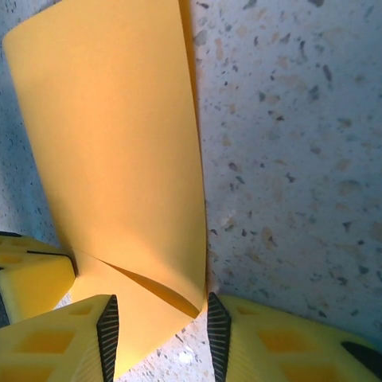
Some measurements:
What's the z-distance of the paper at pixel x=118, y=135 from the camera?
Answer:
~0.107 m
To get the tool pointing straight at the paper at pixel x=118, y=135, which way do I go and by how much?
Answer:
Left: 0.015 m, then up: 0.043 m
